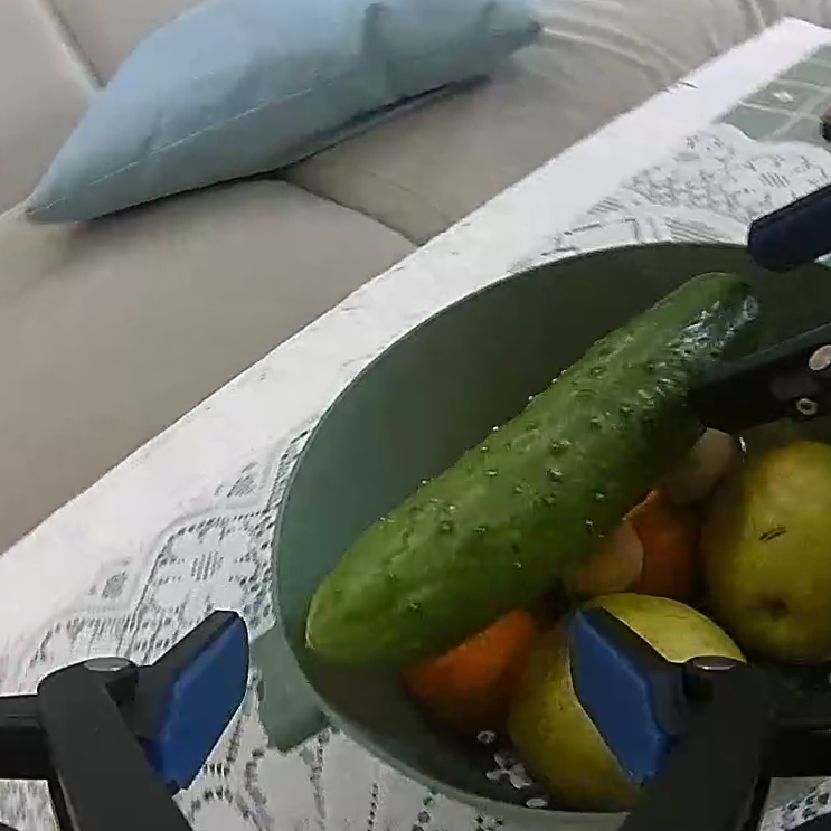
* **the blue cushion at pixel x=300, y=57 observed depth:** 60 cm
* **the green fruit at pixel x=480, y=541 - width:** 4 cm
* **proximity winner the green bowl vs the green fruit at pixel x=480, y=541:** The green fruit
